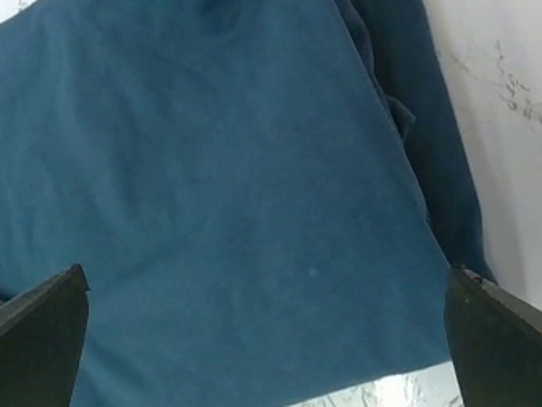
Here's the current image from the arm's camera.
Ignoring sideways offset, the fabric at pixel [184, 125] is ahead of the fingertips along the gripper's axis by 111 millimetres.
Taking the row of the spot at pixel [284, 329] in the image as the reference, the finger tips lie above it.
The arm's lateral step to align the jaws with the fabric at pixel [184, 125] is 33 millimetres left.
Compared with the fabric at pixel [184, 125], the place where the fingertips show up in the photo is lower.
